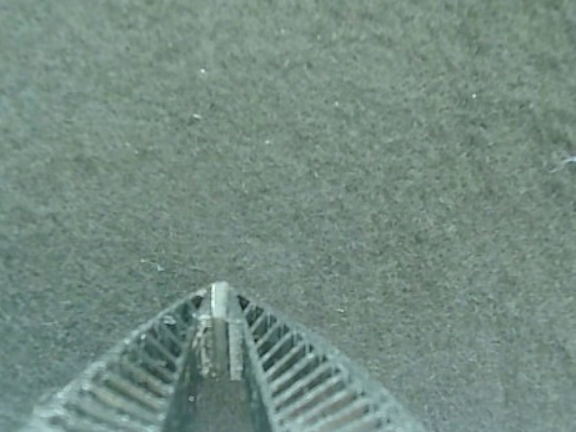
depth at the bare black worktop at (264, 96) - 16.1 cm.
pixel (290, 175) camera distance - 16.2 cm.
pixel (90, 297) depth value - 16.1 cm.
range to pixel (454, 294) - 16.6 cm.
